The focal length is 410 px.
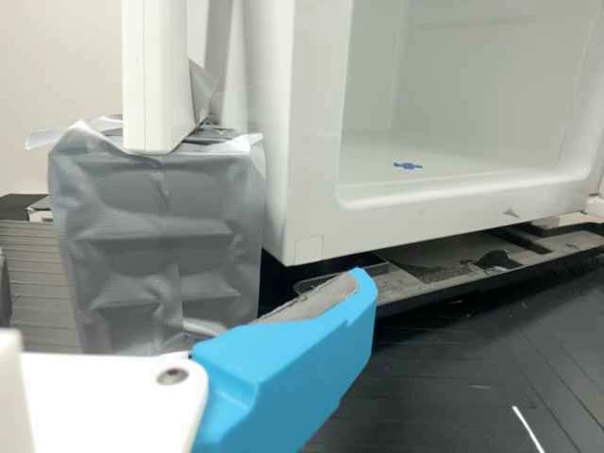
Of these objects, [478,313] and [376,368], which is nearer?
[376,368]

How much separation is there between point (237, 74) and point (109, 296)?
0.502 ft

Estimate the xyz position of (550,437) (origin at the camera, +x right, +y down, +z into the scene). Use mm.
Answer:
(108, 93, 183)

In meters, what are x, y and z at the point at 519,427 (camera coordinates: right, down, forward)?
(0.097, 0.091, 0.188)

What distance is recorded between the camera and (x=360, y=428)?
7.24 inches

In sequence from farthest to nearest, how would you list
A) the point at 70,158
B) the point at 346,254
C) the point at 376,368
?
the point at 346,254 → the point at 376,368 → the point at 70,158

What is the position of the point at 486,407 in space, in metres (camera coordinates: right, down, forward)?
(0.086, 0.087, 0.199)

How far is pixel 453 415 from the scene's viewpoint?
0.633 ft

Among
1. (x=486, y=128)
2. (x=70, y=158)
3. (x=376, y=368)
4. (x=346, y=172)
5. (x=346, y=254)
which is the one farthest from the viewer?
(x=486, y=128)

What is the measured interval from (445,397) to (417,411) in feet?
0.060

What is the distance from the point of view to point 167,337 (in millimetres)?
219

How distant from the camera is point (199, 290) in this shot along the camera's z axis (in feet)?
0.705

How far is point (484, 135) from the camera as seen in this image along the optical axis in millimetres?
422

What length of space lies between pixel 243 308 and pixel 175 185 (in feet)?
0.249

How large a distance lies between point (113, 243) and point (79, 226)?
1.6cm

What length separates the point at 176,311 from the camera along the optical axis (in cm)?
21.6

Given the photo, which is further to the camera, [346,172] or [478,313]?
[346,172]

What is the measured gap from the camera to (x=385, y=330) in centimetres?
24.8

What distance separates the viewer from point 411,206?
10.59 inches

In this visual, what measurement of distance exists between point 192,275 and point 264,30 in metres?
0.135

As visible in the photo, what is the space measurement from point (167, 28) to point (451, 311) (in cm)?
22.9

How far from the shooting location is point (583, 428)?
0.617ft
